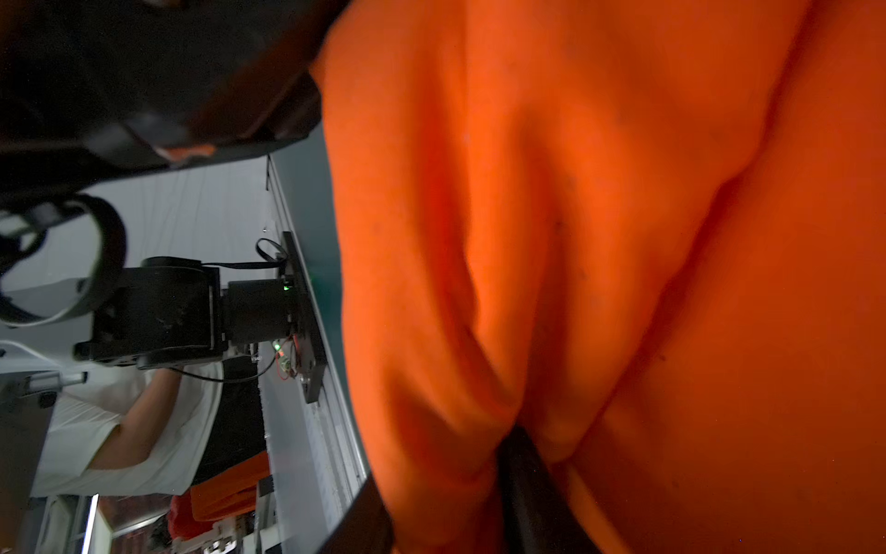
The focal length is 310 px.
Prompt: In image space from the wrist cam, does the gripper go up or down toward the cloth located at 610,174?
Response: up

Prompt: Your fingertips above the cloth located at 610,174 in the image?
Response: no

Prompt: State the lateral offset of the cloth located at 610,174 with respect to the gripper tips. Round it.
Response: 3 centimeters right

